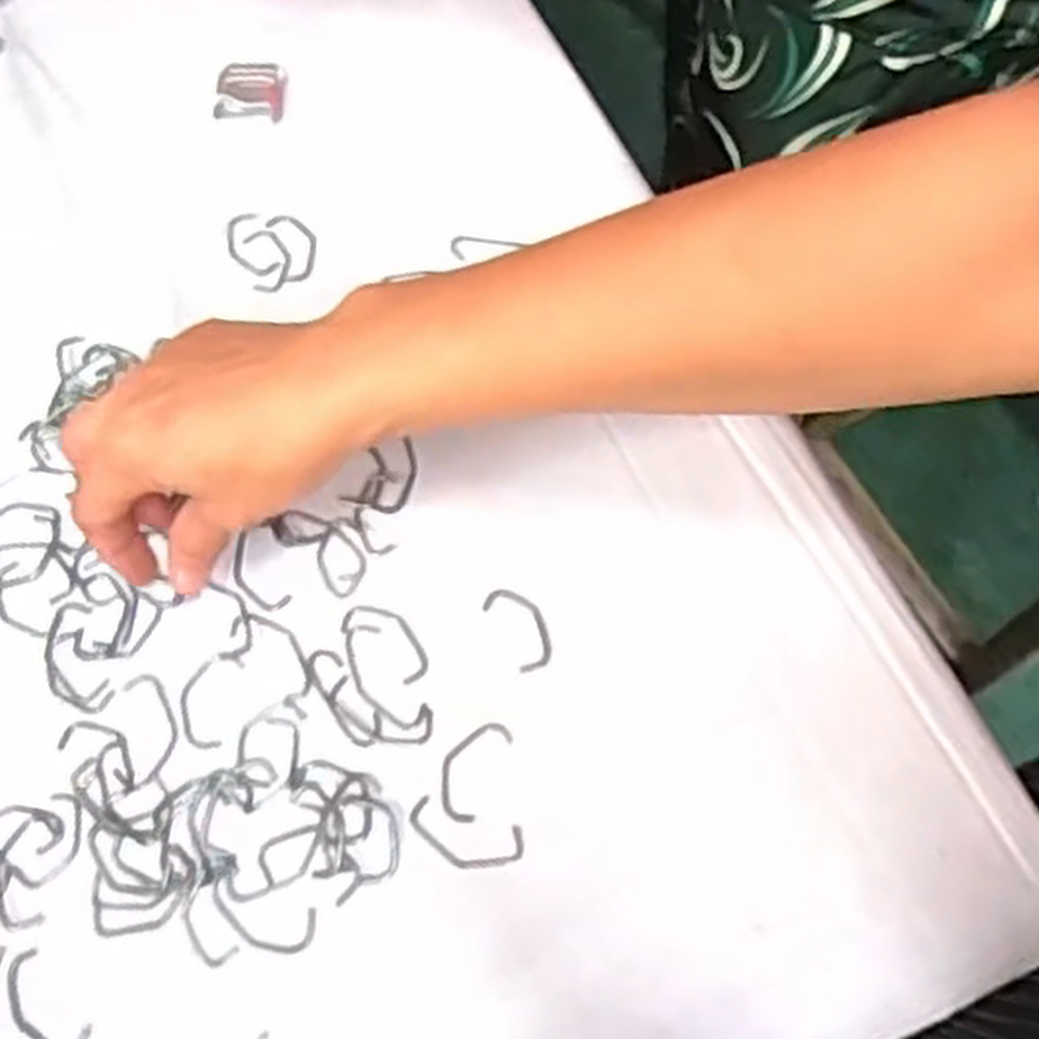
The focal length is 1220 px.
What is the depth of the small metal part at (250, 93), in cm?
56.3
